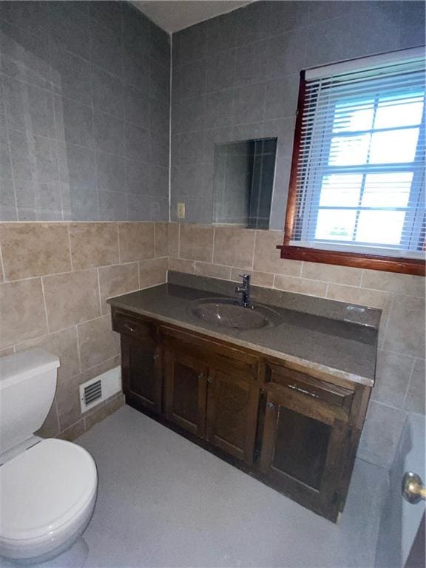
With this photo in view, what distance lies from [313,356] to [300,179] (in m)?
0.99

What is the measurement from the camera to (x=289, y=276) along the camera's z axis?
1603 mm

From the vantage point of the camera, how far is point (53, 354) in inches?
53.2

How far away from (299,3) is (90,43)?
3.57 feet

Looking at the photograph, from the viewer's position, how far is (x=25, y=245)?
1226mm

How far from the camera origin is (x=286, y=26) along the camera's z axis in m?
1.38

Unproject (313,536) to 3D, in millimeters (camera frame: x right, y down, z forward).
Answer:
(464, 1162, 1196)

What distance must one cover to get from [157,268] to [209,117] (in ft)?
3.56

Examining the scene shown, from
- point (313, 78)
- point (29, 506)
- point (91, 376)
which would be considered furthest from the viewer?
point (91, 376)

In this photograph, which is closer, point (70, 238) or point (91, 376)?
point (70, 238)

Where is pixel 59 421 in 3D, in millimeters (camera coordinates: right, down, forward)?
(-894, 800, 1516)

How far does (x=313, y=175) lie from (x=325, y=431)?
4.23 ft

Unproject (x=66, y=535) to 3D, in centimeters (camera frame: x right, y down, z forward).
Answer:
(-50, 85, 88)

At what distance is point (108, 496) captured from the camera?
1.33m

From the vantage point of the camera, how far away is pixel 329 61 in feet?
4.31

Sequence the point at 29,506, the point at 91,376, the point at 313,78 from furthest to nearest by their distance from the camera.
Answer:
the point at 91,376
the point at 313,78
the point at 29,506

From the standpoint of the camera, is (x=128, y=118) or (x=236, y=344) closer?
(x=236, y=344)

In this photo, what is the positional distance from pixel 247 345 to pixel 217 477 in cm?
84

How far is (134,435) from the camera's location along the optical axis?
66.2 inches

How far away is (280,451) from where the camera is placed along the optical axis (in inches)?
50.1

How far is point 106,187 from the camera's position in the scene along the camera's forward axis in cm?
153

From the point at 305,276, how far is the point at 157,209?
3.69 ft

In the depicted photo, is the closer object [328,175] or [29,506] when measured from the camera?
[29,506]
